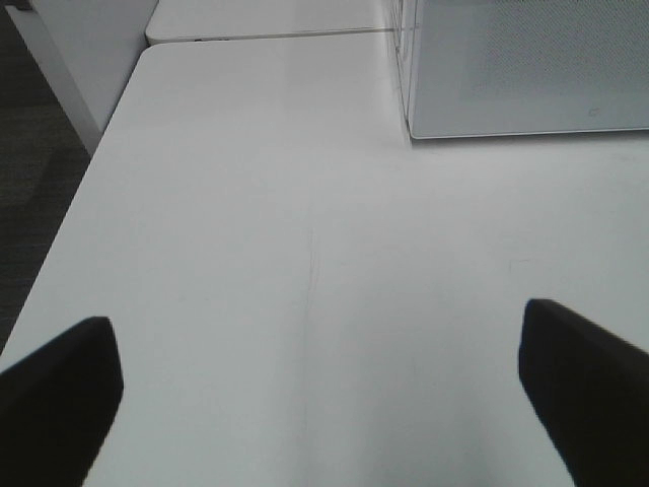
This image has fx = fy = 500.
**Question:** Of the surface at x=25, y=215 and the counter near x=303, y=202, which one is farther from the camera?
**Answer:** The surface at x=25, y=215.

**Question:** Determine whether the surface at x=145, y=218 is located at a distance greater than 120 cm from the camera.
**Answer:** No.

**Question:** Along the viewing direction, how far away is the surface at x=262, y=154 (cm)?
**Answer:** 55.7 cm.

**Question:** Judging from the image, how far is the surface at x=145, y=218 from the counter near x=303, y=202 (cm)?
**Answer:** 16.0 cm.

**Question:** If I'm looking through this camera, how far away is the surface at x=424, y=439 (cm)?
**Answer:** 34.7 cm.

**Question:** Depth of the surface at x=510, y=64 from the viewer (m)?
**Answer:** 0.464 m.

